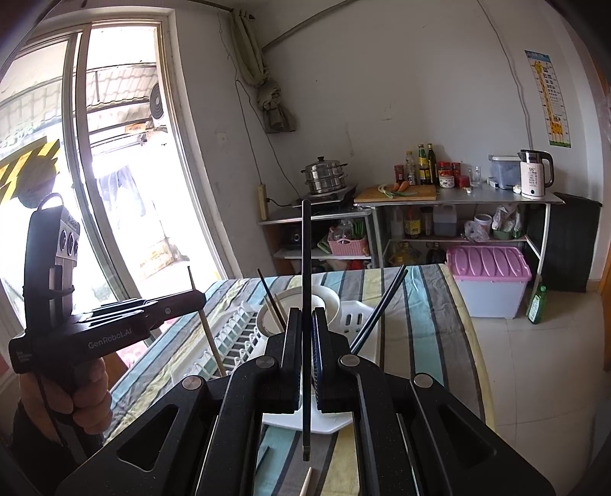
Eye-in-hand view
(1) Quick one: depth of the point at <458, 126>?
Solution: 106.1 cm
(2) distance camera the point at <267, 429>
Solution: 27.4 cm
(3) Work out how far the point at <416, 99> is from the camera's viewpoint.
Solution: 112.1 cm
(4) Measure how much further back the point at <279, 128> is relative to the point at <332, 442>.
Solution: 132.1 cm
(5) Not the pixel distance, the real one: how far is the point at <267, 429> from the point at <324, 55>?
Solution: 194.1 cm
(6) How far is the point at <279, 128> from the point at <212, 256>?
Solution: 104.4 cm
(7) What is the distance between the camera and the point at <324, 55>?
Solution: 121.2 cm
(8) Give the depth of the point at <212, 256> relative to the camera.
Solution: 140.6 cm
